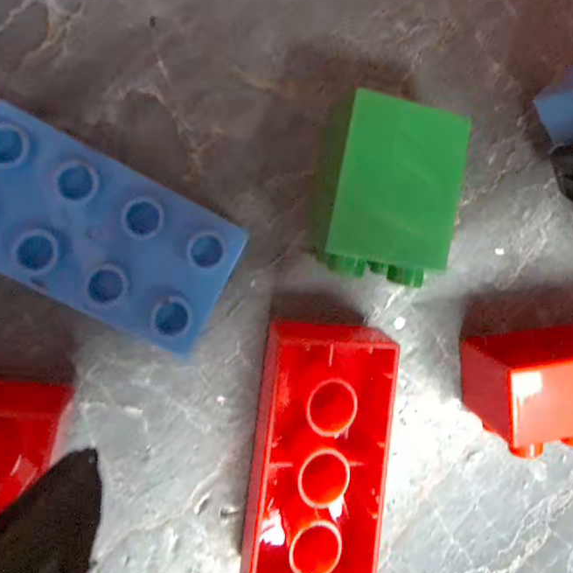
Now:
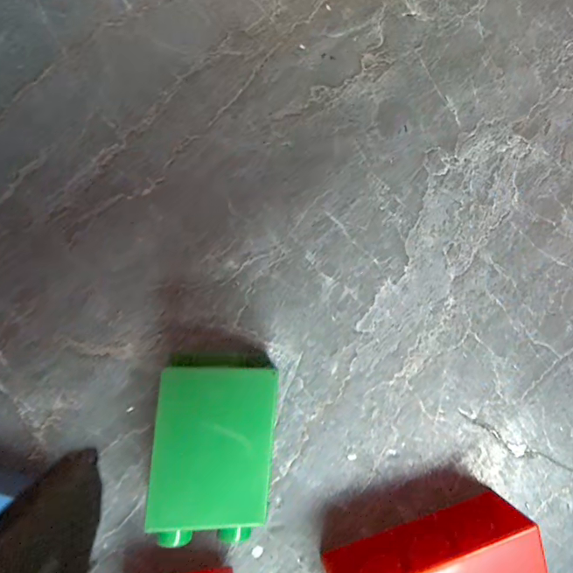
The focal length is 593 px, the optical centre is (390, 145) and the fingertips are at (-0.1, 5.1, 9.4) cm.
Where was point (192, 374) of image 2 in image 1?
[386, 101]
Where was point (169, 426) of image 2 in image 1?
[357, 151]
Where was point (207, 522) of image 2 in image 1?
[387, 256]
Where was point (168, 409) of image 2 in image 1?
[358, 134]
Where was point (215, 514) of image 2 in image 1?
[395, 250]
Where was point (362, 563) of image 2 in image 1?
[508, 349]
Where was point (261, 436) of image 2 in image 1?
[449, 179]
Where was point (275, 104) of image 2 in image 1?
out of view
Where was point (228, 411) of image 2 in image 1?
[419, 147]
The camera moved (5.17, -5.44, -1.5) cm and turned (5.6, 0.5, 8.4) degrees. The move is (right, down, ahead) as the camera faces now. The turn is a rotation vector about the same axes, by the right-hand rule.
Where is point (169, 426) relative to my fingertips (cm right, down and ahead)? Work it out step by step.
In image 1: (357, 151)
Lens distortion: small, but non-square pixels can throw off triangulation
Depth by eye: about 15.9 cm
Right of the camera: about -5.9 cm
Down from the camera: about 7.1 cm
Offset = (right, down, depth) - fingertips = (-5.9, 7.1, 15.9) - (-0.1, 5.1, 9.4) = (-5.8, 2.0, 6.5) cm
Between the fingers? no
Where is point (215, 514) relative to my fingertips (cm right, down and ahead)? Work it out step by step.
In image 1: (395, 250)
Lens distortion: small, but non-square pixels can throw off triangulation
Depth by eye: about 15.8 cm
Right of the camera: about -4.7 cm
Down from the camera: about 9.2 cm
Offset = (right, down, depth) - fingertips = (-4.7, 9.2, 15.8) - (-0.1, 5.1, 9.4) = (-4.6, 4.1, 6.4) cm
Between the fingers? no
